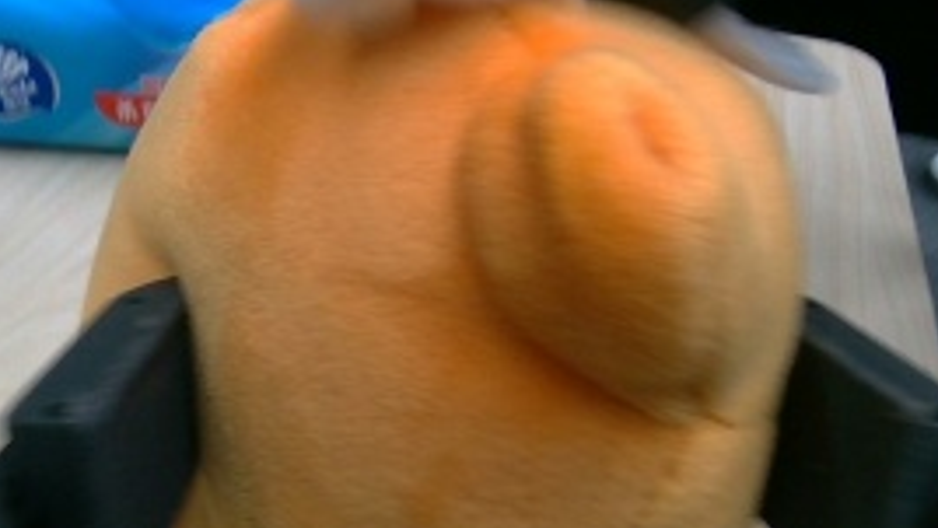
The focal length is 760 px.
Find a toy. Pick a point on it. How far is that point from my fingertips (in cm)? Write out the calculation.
Where the fingertips would meet: pixel (453, 323), depth ≈ 11.4 cm
Toy: pixel (470, 379), depth ≈ 6.8 cm
Forward = object depth - fingertip depth = 6.8 - 11.4 = -4.6 cm
Right of the fingertips ≈ -0.2 cm
Down from the fingertips ≈ 0.2 cm
Distance = √(forward² + right² + down²) = √((-4.6)² + (-0.2)² + 0.2²) = 4.6 cm
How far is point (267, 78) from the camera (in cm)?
8.8
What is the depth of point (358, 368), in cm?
7.0
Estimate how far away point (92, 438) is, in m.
0.064
